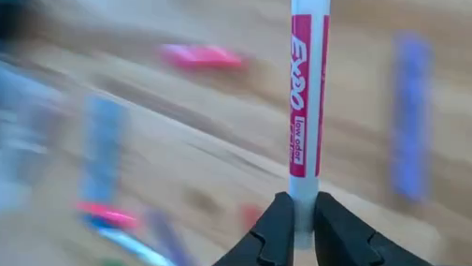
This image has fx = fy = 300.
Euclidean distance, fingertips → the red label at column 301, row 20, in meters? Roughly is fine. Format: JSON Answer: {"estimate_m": 0.06}
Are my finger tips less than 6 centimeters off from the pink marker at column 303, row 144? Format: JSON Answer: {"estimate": true}
